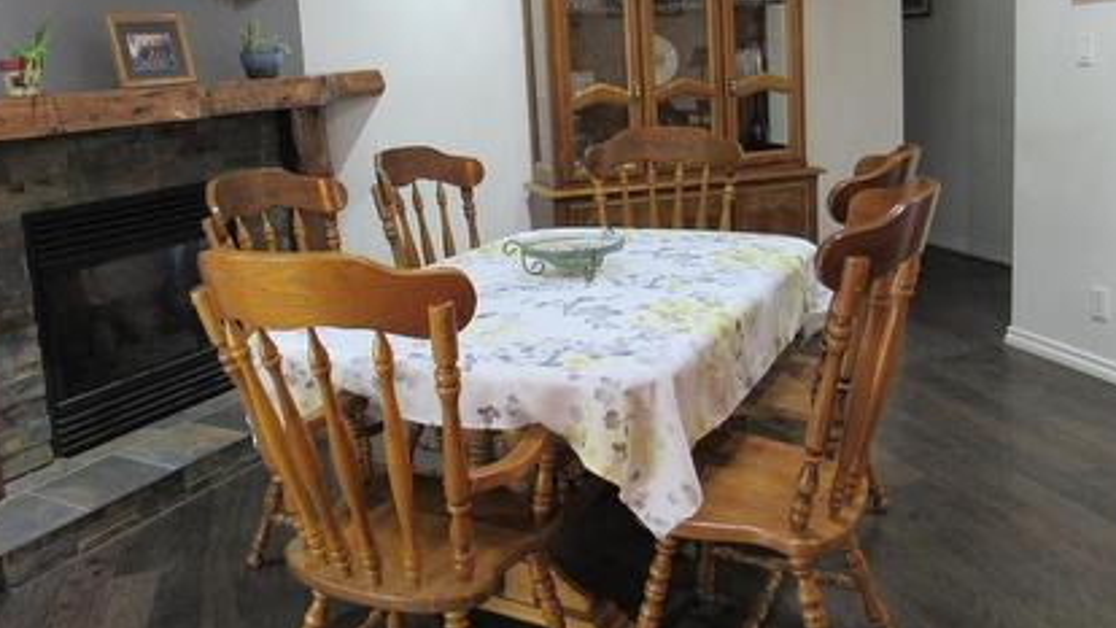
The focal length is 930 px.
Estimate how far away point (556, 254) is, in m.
2.154
